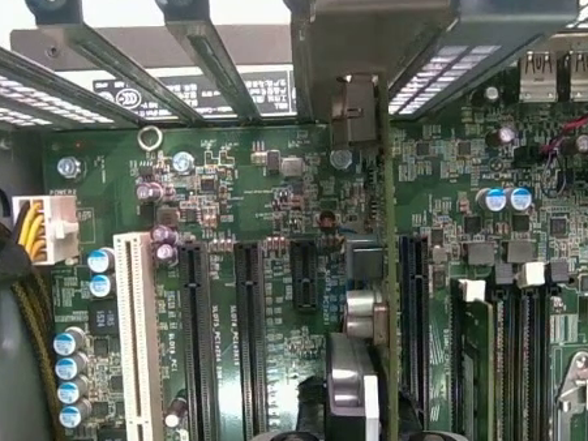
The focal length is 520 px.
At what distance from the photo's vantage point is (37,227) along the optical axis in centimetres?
16.8

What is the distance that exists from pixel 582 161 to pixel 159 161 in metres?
0.158

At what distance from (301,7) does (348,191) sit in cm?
11.1

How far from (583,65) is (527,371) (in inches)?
4.49

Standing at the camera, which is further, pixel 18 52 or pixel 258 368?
pixel 258 368

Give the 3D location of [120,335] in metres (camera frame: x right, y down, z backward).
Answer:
(-0.061, 0.041, -0.184)

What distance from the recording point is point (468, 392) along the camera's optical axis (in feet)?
0.600

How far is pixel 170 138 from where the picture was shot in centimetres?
19.2

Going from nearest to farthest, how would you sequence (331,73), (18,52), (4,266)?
(18,52) < (331,73) < (4,266)

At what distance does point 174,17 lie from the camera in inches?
3.37

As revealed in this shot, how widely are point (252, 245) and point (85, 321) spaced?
7.0 cm

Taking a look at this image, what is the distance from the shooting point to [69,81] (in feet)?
0.407

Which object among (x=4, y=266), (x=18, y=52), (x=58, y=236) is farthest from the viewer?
(x=58, y=236)

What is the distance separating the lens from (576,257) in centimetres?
19.1

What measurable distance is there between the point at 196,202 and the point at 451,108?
0.101m

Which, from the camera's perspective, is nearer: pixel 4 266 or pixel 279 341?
pixel 4 266

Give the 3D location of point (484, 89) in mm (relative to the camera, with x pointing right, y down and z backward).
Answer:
(69, -47, -183)

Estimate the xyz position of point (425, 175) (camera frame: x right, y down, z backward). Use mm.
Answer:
(49, -17, -191)

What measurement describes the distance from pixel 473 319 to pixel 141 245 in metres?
0.119

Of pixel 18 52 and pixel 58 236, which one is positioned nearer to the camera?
pixel 18 52

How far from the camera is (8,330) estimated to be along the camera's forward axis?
180mm

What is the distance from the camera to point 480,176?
0.625ft

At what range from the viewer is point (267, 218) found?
0.632ft
